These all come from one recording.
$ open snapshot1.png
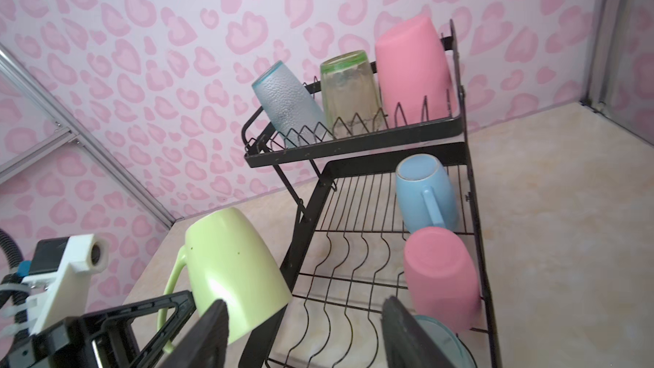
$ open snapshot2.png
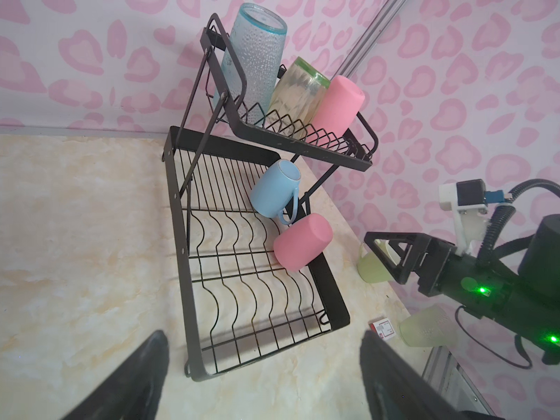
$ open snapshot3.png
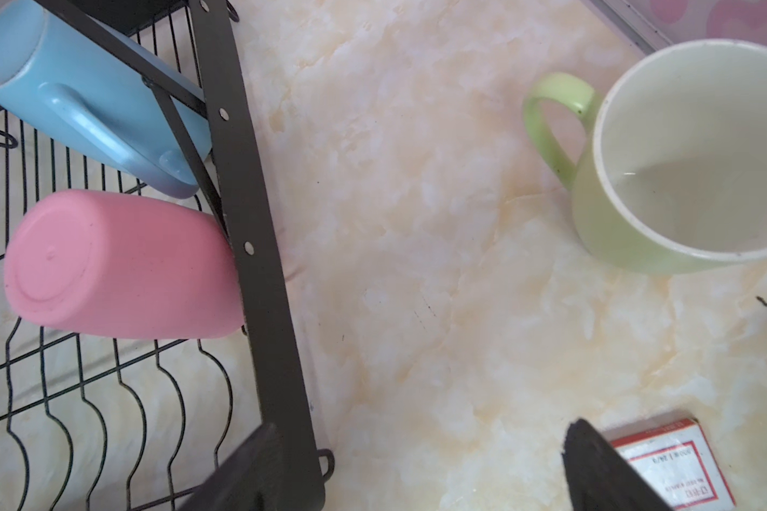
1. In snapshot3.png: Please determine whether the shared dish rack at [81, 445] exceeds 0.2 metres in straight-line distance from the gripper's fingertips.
Yes
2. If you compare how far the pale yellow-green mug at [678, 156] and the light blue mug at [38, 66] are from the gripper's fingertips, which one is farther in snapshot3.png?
The light blue mug
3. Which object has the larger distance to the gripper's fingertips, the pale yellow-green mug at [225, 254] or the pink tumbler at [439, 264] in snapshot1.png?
The pink tumbler
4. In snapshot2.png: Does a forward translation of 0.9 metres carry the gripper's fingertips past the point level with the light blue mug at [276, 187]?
Yes
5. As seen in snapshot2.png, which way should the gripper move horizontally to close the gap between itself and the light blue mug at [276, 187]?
Right
